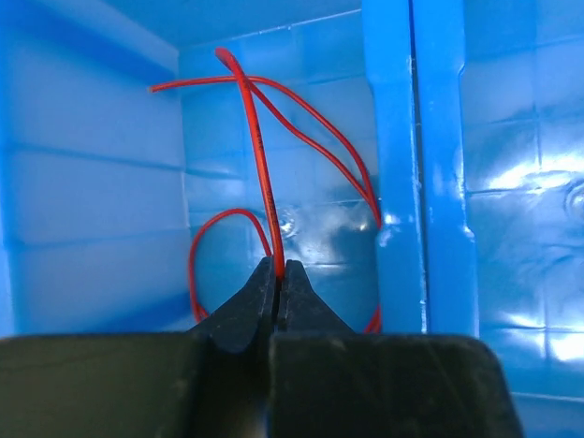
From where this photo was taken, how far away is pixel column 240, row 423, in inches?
2.4
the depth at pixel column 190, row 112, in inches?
8.9
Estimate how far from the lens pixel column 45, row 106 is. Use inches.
6.1
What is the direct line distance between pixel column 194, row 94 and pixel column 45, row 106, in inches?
3.4
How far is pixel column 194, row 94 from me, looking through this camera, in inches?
8.8
